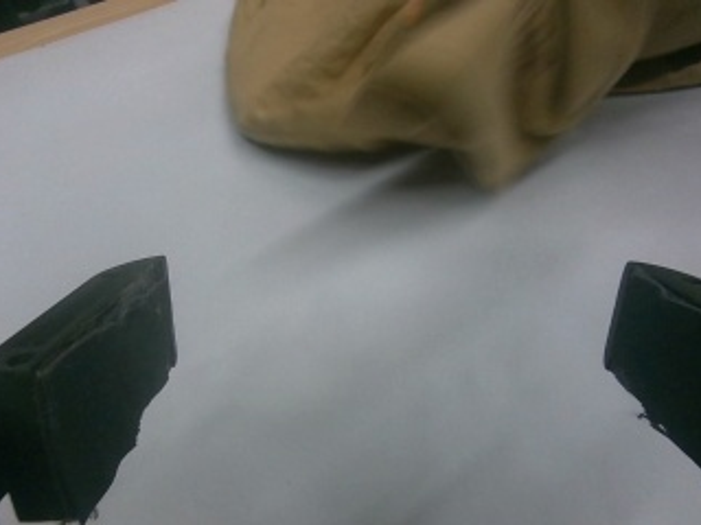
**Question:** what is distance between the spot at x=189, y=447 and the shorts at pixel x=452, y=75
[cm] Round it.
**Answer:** 17 centimeters

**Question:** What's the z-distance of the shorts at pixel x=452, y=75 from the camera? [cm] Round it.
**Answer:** 19 centimeters

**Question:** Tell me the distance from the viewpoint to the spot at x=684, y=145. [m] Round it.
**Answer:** 0.24 meters

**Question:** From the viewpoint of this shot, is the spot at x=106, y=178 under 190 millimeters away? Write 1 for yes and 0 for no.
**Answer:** 0

